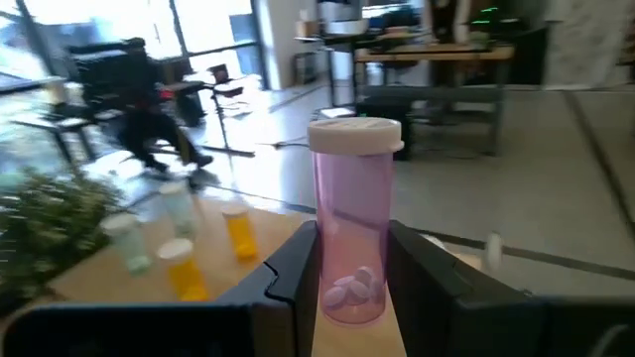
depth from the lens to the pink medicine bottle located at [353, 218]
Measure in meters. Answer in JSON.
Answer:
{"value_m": 0.095}
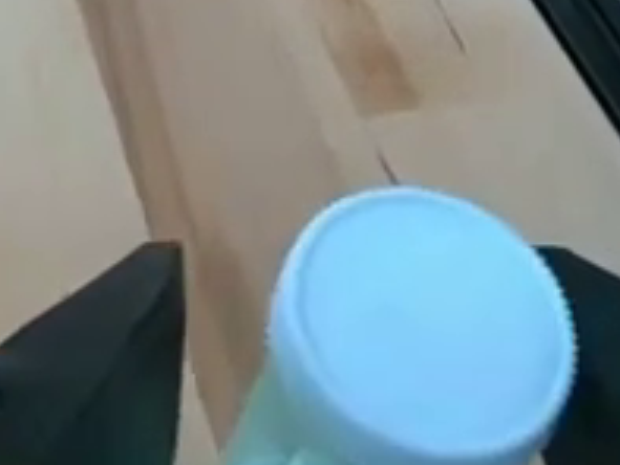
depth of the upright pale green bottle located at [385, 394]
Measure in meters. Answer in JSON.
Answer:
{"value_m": 0.086}
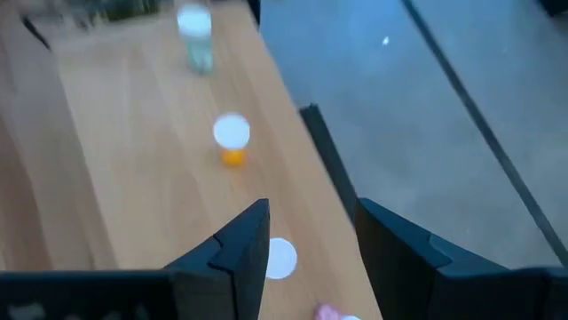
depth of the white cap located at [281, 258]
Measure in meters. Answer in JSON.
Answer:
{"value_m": 0.193}
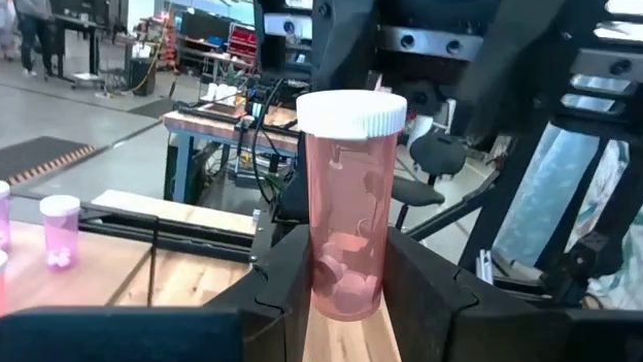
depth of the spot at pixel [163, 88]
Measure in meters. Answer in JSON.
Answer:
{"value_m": 5.199}
